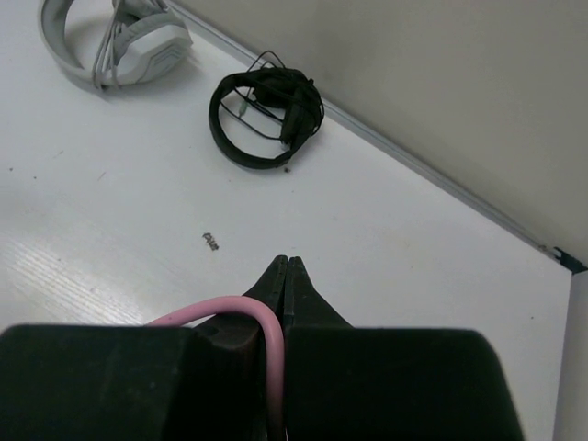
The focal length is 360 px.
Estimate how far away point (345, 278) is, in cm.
52.1
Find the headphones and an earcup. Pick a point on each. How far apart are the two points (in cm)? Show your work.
Headphones: pixel (278, 87), depth ~ 55.9 cm
Earcup: pixel (150, 23), depth ~ 49.3 cm
Gap across the image ~ 18.6 cm
Depth gap = 55.9 - 49.3 = 6.6 cm
Distance = sqrt(gap across the image**2 + depth gap**2) = sqrt(18.6**2 + 6.6**2) = 19.7 cm
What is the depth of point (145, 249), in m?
0.46
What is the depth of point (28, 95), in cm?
50.8
